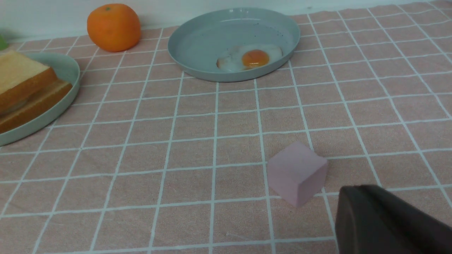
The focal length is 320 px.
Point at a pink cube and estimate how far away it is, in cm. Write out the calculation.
Pixel: (297, 168)
Endpoints: (276, 154), (318, 191)
Span in pixels = sqrt((318 - 276)^2 + (191 - 154)^2) = 56 px
Actual span: about 4.8 cm
Distance from the camera = focal length * actual span / span in pixels = 320 * 4.8 / 56 = 27.4 cm
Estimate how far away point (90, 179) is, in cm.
31.3
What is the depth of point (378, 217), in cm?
9.0
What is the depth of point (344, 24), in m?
0.489
